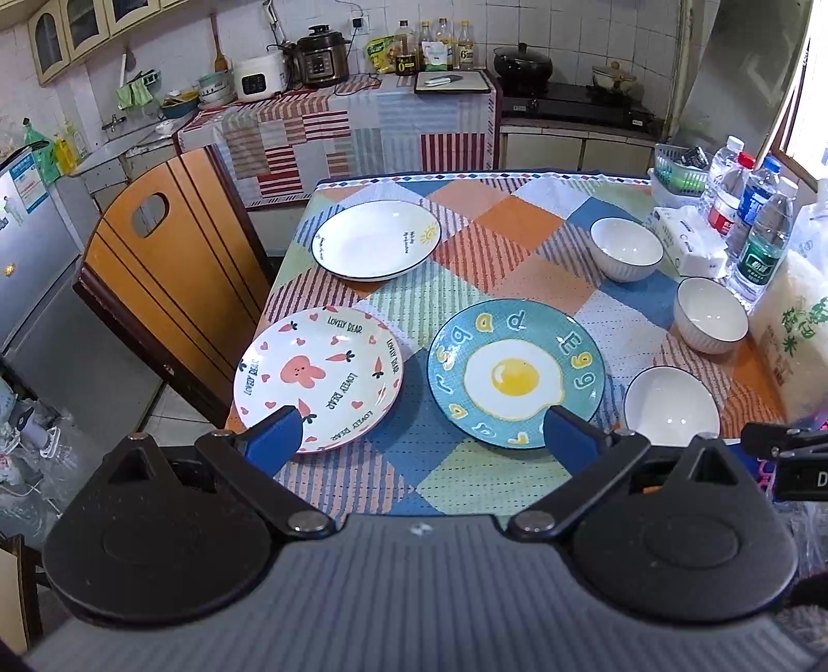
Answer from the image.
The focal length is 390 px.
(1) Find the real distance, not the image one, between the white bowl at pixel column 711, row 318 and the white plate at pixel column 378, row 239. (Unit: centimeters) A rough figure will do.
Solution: 53 cm
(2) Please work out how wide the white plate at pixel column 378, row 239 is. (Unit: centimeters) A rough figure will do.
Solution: 20 cm
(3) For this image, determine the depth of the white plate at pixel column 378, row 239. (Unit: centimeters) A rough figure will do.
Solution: 63 cm
